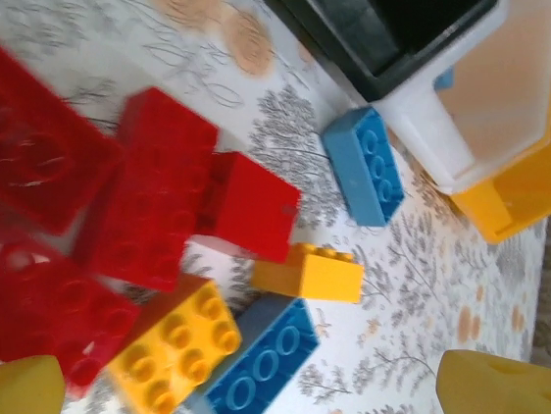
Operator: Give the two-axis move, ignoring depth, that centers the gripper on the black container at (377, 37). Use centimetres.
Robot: 6.1 right and 7.5 up
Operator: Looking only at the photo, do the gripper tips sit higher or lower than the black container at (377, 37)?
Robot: lower
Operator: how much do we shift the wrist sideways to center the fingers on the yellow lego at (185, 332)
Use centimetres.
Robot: 2.2 left
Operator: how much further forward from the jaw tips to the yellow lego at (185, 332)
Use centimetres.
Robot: 3.6
